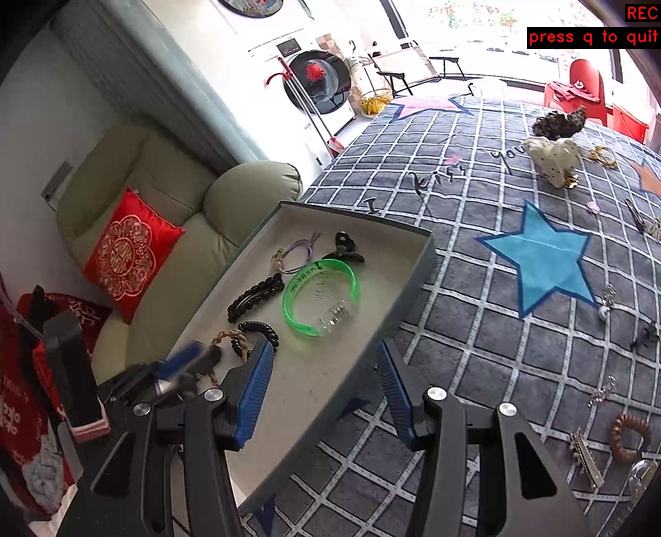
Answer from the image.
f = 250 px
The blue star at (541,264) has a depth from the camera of 16 cm.
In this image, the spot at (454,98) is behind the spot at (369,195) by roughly 7 cm.
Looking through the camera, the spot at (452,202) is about 24 cm away.
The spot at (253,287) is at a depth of 29 cm.
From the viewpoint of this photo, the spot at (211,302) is 29 cm away.
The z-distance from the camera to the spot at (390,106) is 44 cm.
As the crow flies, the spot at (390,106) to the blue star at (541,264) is 46 cm.
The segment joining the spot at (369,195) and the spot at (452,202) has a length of 11 cm.
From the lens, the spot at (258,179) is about 58 cm away.
